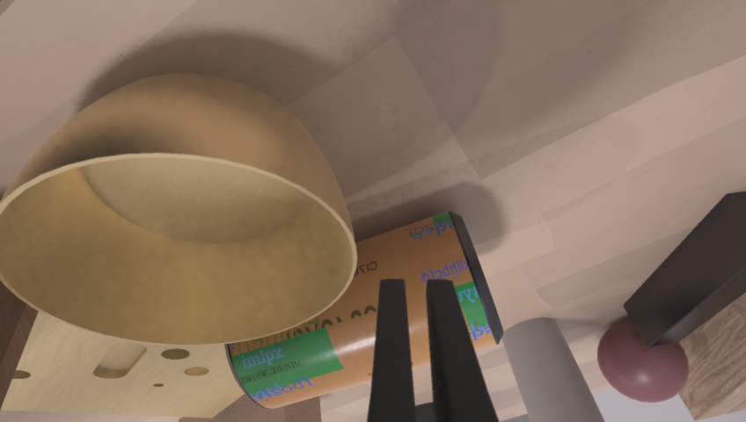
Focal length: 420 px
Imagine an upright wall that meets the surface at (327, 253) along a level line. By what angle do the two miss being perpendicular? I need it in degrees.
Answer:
81 degrees
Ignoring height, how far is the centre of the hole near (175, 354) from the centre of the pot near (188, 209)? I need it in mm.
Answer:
152mm
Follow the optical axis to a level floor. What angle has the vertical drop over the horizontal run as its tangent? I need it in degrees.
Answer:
40 degrees
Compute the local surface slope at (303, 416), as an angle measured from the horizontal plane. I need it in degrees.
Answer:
90 degrees
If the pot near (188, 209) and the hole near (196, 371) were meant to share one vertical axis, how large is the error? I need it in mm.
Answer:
181mm
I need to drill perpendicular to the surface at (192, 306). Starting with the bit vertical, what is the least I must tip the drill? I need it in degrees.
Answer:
83 degrees
